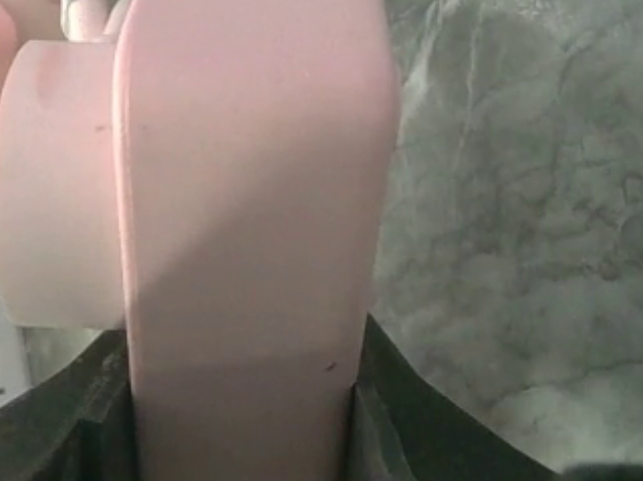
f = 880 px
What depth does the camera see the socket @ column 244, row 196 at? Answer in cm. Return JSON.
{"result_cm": 8.6}
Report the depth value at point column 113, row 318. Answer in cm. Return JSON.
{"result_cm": 10.6}
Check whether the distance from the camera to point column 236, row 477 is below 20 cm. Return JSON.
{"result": true}
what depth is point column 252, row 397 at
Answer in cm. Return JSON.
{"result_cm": 10.4}
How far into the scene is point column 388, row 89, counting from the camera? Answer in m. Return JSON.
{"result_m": 0.083}
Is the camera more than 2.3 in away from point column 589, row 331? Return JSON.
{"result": true}
